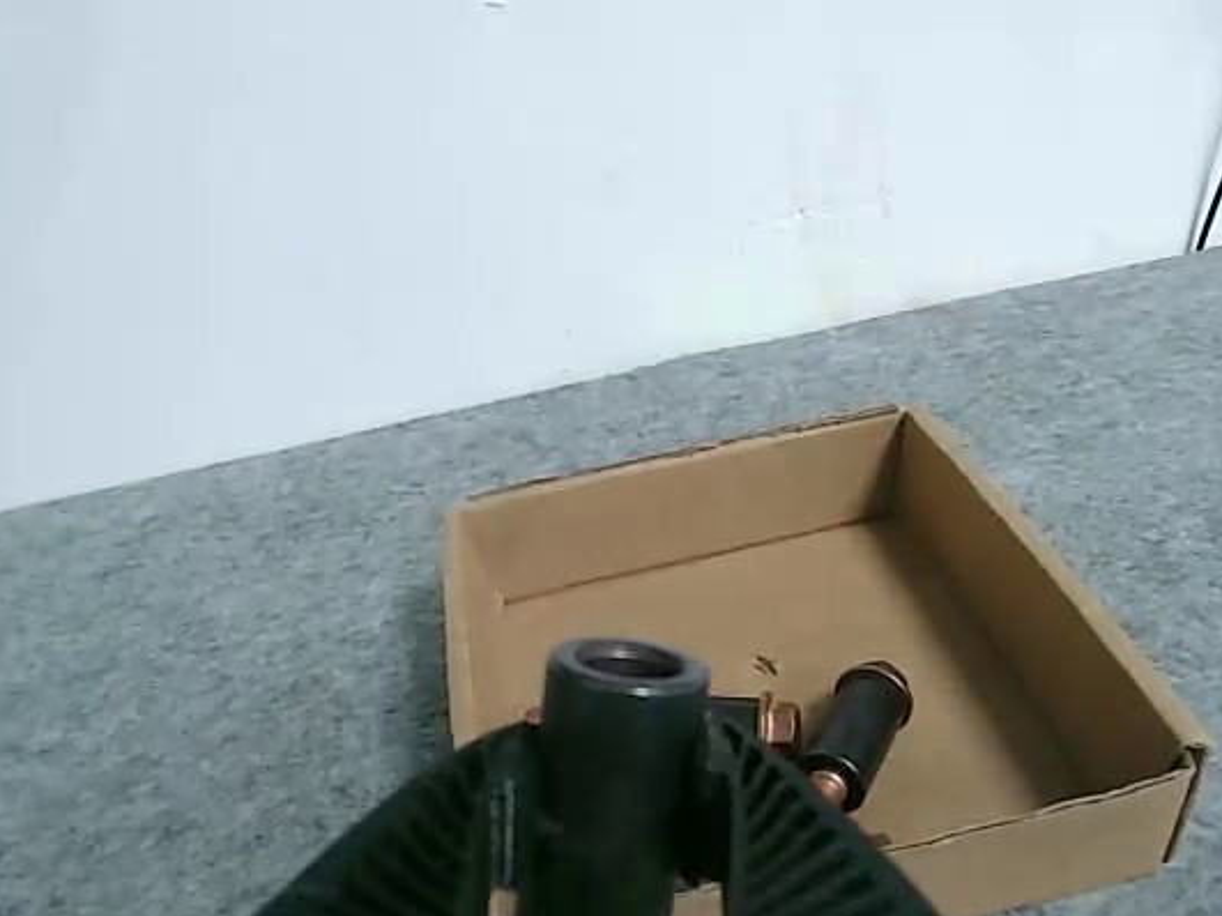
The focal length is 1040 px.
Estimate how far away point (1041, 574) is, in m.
0.263
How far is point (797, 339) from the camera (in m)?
0.478
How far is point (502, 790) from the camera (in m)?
0.112
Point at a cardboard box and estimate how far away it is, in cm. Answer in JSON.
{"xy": [799, 555], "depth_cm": 34.0}
